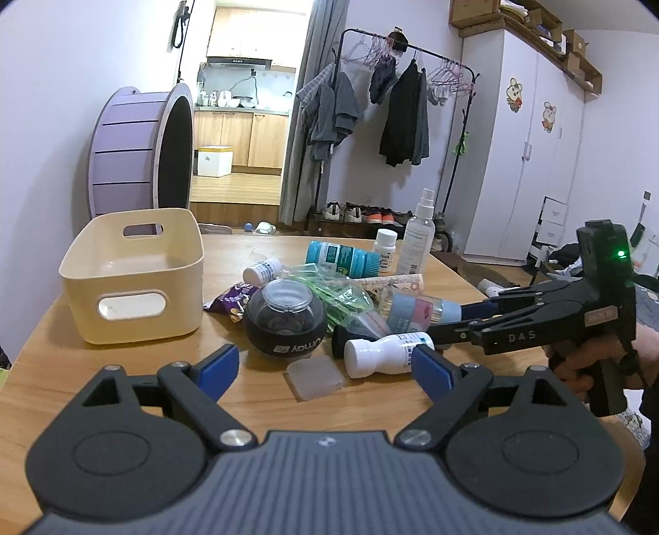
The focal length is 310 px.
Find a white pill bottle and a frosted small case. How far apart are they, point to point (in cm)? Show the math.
White pill bottle: at (387, 354), depth ≈ 23.7 cm
Frosted small case: at (315, 377), depth ≈ 23.1 cm
Offset in the image plane ≈ 6.0 cm
Depth offset = 23.7 − 23.1 = 0.6 cm
Straight-line distance = √(offset in the image plane² + depth offset²) = √(6.0² + 0.6²) = 6.0 cm
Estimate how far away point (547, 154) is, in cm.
184.9
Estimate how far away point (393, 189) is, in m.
2.234
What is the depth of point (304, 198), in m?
2.034
